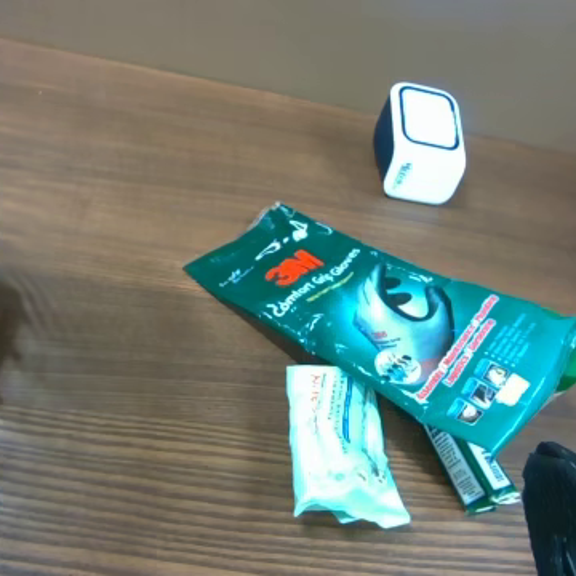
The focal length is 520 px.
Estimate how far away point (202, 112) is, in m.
0.642
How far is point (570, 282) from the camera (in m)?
0.581
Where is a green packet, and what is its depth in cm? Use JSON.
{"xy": [468, 354], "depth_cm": 36.4}
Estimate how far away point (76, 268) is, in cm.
44.0
